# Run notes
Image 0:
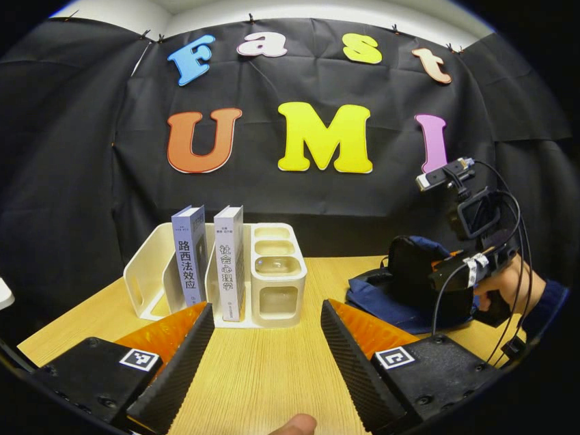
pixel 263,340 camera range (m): 0.32
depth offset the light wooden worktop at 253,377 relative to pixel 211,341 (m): -0.07
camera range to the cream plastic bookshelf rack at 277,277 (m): 0.33
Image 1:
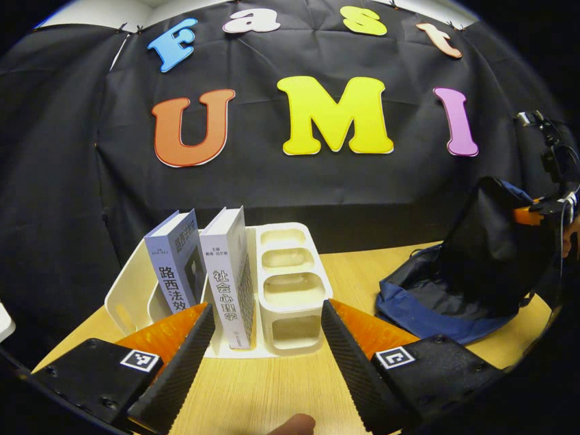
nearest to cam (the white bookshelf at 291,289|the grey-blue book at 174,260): grey-blue book
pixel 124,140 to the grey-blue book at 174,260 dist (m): 0.68
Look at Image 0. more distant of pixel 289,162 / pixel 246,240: pixel 289,162
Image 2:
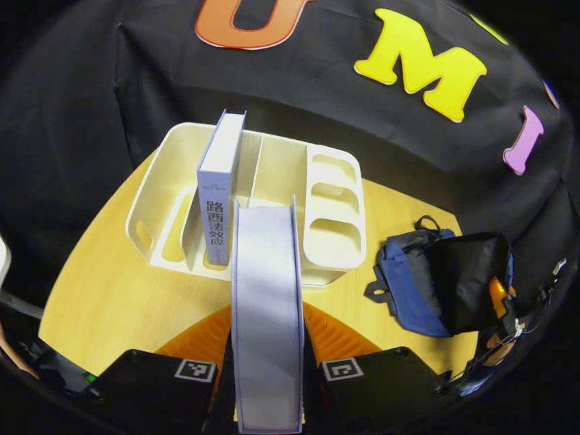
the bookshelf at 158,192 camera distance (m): 0.31
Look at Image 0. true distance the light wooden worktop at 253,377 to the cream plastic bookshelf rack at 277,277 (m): 0.18
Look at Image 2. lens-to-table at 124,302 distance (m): 0.26
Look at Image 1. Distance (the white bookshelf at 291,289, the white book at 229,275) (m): 0.10
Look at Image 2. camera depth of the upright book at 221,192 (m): 0.21
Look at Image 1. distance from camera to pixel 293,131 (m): 0.59
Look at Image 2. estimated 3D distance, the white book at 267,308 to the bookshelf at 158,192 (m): 0.31
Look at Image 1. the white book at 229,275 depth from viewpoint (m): 0.23
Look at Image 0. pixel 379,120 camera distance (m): 0.68
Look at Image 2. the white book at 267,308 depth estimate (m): 0.11
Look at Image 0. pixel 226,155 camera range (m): 0.72
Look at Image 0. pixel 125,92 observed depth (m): 0.61
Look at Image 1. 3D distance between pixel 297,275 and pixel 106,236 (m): 0.78
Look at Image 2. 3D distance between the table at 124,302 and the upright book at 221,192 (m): 0.29
